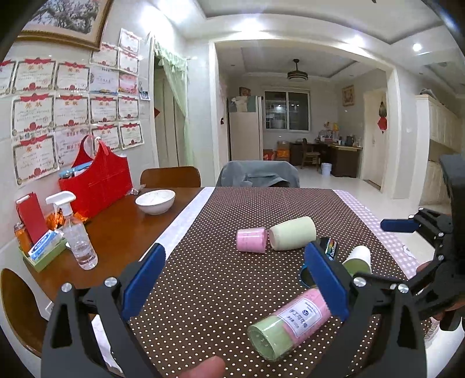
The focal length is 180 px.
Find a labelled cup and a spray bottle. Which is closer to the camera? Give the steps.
Labelled cup: at (250, 239), depth ≈ 39.8 cm
Spray bottle: at (86, 263), depth ≈ 31.9 cm
Compare the depths: 31.9 < 39.8
Answer: spray bottle
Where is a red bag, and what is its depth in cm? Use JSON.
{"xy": [105, 181], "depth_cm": 71.0}
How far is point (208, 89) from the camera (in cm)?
223.3
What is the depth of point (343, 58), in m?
2.33
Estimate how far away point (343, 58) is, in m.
2.31
